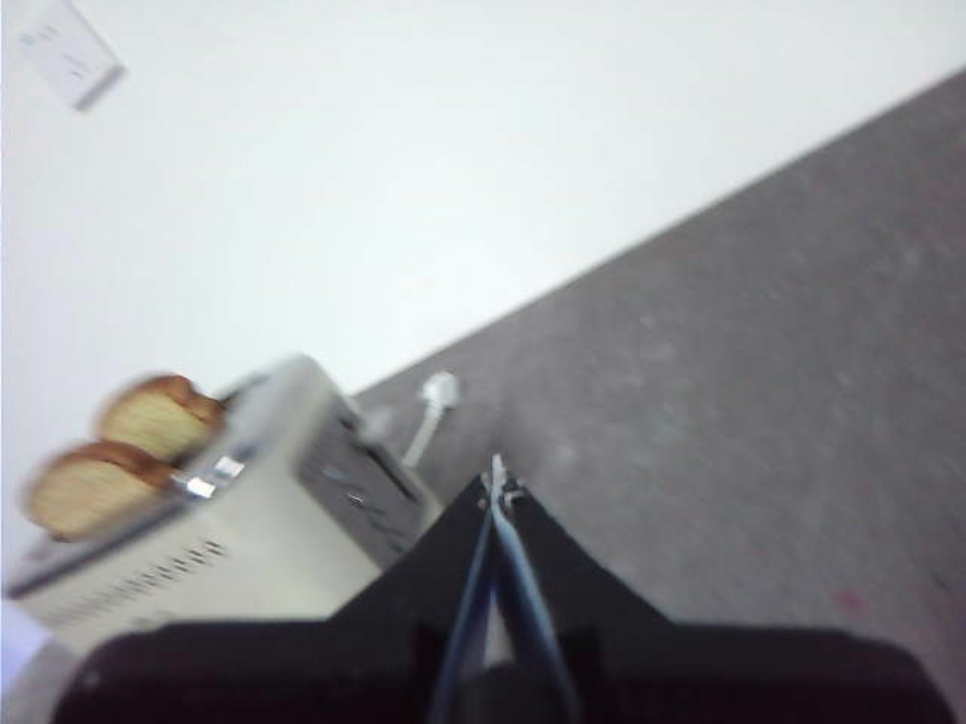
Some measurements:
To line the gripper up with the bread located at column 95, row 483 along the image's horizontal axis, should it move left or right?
left
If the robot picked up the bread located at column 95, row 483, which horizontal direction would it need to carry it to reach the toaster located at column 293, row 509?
right
